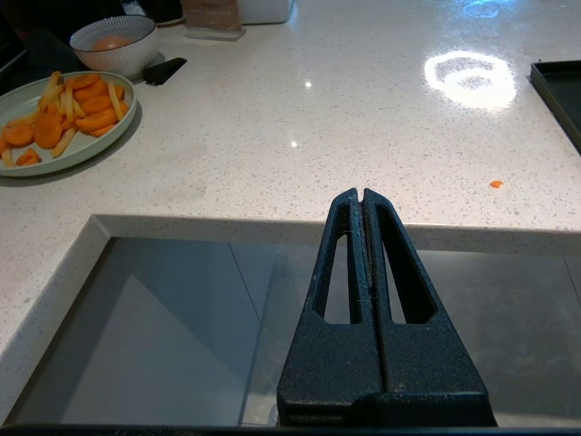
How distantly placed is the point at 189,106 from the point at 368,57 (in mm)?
253

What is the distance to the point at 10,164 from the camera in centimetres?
45.5

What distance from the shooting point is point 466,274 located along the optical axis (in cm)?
115.6

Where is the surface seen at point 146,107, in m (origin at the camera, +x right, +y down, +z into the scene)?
(-0.184, -0.140, 0.515)

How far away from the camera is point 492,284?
1121 mm

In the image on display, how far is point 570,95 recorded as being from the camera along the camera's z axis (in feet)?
1.453

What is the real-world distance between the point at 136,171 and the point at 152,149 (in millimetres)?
37

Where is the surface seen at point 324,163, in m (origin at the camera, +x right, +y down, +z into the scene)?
(0.034, -0.056, 0.410)

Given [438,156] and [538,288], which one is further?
[538,288]

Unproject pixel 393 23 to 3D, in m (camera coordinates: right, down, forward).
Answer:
(0.161, -0.307, 0.610)

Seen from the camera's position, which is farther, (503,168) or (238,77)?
(238,77)

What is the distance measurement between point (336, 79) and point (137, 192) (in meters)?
0.285

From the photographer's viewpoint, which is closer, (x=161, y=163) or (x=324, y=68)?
(x=161, y=163)

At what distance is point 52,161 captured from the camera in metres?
0.418

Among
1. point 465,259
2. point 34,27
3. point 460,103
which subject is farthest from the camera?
point 465,259

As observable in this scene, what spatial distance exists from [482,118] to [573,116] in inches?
4.01

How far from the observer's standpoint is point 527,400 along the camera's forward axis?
2.998 ft

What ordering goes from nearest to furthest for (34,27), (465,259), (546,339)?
(34,27) → (546,339) → (465,259)

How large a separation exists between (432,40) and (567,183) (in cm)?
31.5

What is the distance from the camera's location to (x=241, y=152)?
0.436 m

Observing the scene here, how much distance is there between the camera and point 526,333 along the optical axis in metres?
1.018

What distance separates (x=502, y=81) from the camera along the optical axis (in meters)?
0.481

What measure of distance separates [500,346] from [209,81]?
3.195 ft
